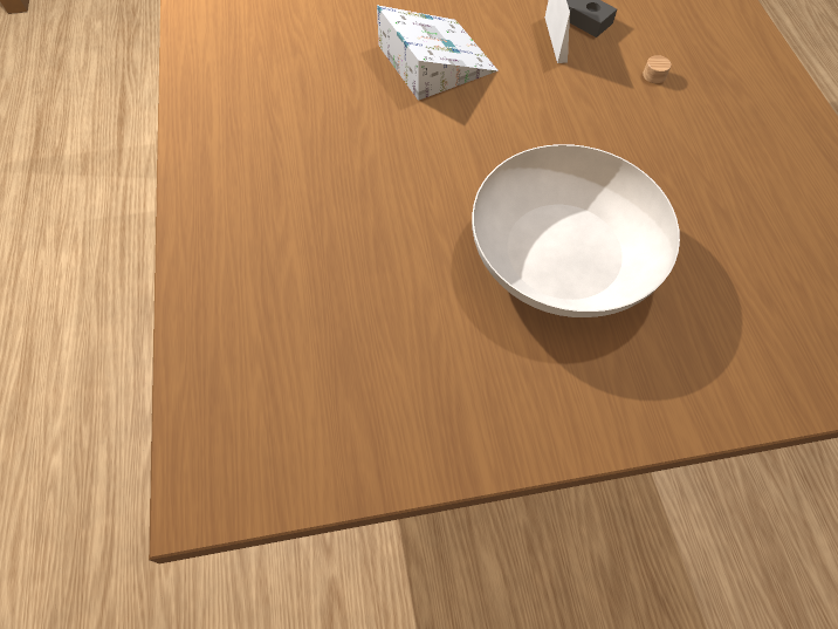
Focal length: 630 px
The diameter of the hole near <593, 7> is 2.0 cm.
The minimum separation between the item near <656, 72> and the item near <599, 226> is 20.1 cm.
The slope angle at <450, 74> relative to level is 90 deg.
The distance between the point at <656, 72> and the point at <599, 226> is 25.7 cm.
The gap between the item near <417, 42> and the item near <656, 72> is 19.1 cm.
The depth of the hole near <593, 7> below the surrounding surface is 0.9 cm.
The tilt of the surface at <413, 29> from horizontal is 27 deg.
